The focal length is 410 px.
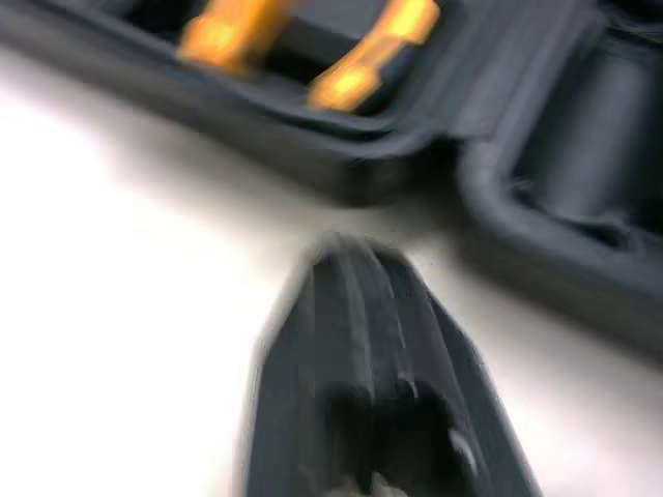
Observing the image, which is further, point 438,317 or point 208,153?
point 208,153

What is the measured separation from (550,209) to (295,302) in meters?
0.058

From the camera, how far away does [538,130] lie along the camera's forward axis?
91mm

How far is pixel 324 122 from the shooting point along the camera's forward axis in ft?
0.299

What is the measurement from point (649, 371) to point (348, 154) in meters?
0.080

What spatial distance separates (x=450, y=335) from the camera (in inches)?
2.58

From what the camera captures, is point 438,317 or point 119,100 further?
point 119,100

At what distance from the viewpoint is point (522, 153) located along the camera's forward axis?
8.8 cm

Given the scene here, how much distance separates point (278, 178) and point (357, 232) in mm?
28

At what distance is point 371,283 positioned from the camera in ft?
0.213

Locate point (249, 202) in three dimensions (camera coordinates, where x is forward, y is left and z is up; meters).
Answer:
(0.107, 0.022, 0.012)

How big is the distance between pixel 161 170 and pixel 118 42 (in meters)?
0.037

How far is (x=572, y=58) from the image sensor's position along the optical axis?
0.320 ft

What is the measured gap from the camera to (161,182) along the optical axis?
11.2cm

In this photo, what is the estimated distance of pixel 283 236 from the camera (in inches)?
3.99

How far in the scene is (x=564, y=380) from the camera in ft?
0.279

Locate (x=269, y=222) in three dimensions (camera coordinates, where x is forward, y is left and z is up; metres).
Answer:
(0.103, 0.016, 0.006)

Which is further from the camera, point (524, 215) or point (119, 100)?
point (119, 100)

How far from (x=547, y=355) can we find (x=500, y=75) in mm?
65

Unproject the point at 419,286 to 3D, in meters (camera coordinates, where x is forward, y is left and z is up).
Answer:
(0.075, -0.016, -0.007)

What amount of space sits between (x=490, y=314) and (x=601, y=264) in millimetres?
24
